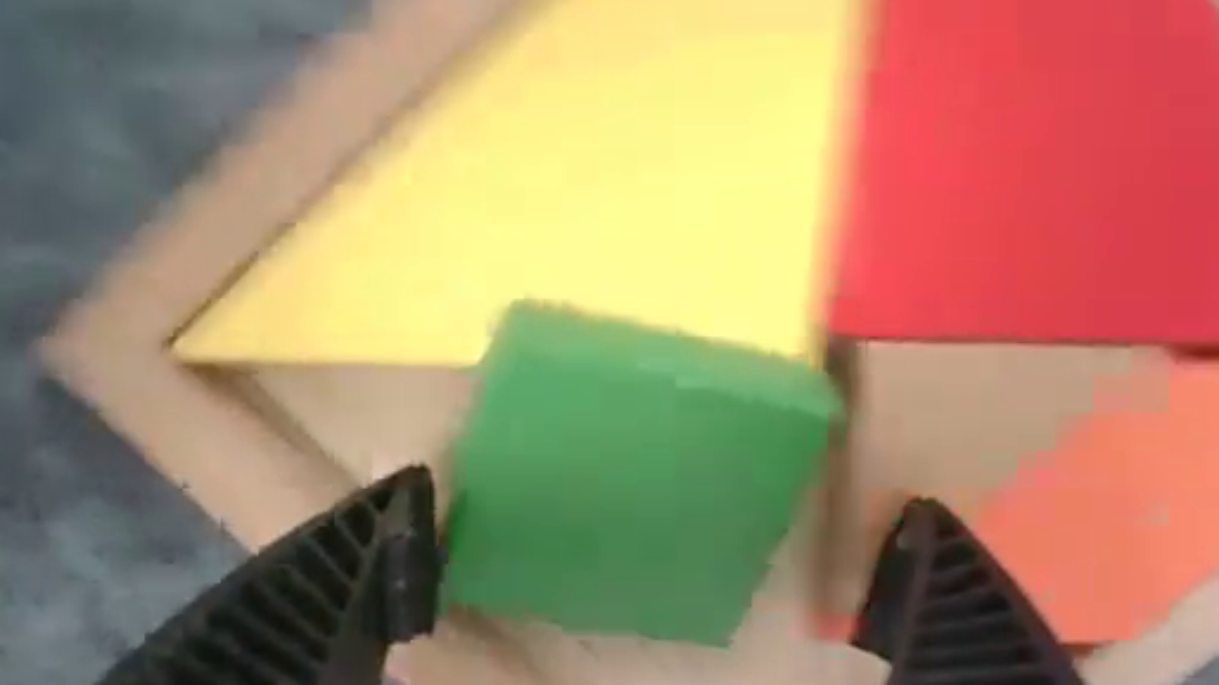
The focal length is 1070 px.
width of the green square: 4 cm
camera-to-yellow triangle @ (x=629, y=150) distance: 11 cm
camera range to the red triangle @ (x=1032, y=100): 11 cm
